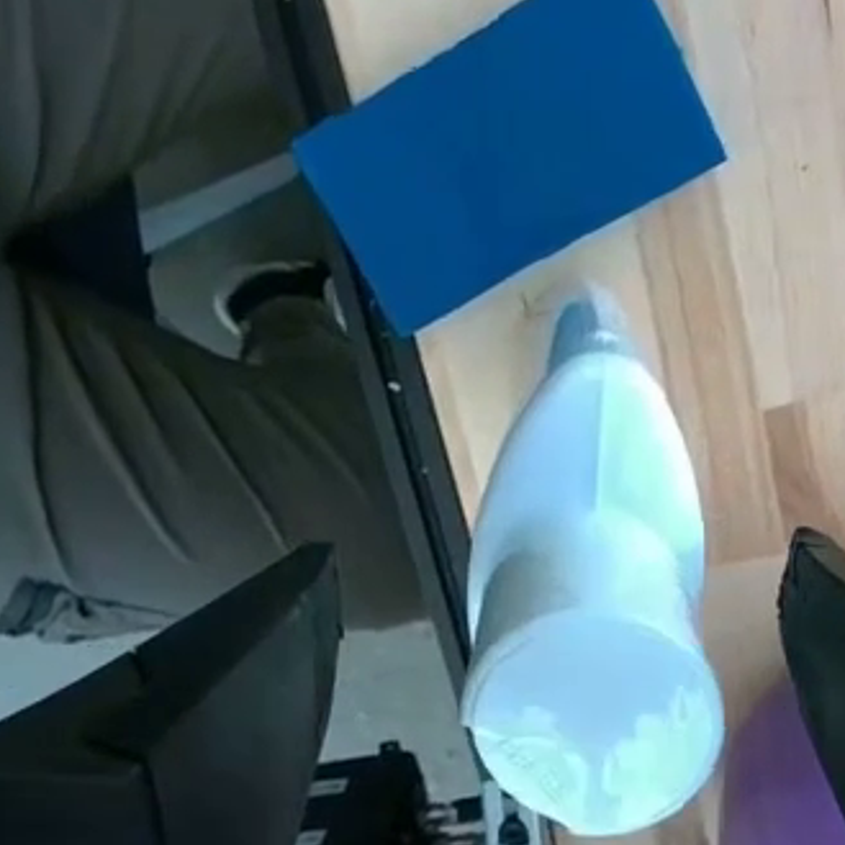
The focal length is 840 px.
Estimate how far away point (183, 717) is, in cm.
6.4
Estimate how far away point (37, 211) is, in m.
0.520
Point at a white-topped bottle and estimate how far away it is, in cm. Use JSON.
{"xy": [592, 584], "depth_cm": 8.9}
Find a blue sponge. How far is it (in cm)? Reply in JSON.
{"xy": [509, 150], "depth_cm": 22.8}
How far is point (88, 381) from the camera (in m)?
0.489
